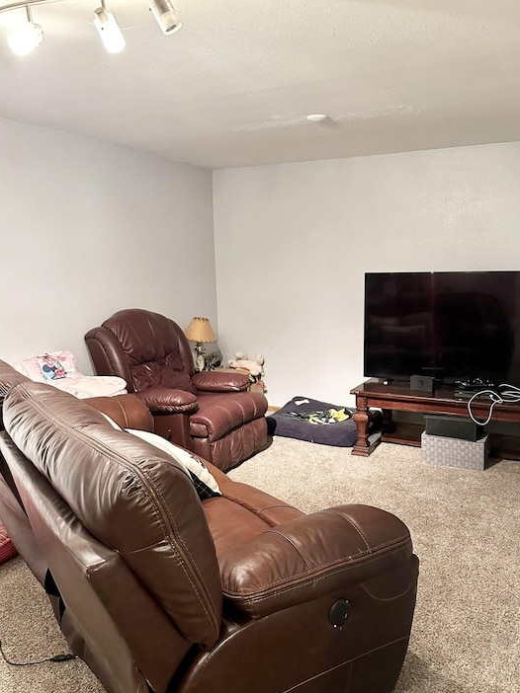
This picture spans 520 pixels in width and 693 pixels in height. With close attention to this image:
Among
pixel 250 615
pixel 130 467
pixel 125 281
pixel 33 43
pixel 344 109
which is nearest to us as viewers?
pixel 130 467

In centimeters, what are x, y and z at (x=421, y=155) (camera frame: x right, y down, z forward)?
(132, -156, 474)

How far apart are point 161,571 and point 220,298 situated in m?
4.76

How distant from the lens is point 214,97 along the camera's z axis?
10.4ft

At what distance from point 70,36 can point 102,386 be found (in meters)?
2.11

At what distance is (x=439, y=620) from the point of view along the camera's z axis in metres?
2.38

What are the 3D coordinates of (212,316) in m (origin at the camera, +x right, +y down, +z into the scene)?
(-0.48, -0.30, 5.85)

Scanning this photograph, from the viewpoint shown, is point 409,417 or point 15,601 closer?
point 15,601

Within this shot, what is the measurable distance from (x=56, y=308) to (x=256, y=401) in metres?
1.60

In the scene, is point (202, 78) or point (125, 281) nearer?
point (202, 78)

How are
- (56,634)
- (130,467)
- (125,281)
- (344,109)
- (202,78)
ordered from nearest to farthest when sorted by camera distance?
(130,467) < (56,634) < (202,78) < (344,109) < (125,281)

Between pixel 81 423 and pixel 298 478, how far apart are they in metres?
2.61

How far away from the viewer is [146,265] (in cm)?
492

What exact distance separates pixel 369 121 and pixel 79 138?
2048mm

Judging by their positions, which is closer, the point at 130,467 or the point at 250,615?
the point at 130,467

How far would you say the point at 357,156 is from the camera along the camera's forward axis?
4990 mm

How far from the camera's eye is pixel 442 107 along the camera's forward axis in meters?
3.38

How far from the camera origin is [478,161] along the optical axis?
452cm

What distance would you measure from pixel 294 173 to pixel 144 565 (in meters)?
4.62

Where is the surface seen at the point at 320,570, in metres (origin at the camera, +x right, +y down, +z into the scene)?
(0.16, 0.61, 1.55)

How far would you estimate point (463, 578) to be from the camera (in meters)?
2.67

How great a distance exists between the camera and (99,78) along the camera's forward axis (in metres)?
2.84

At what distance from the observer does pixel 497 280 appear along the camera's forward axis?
4.16 meters
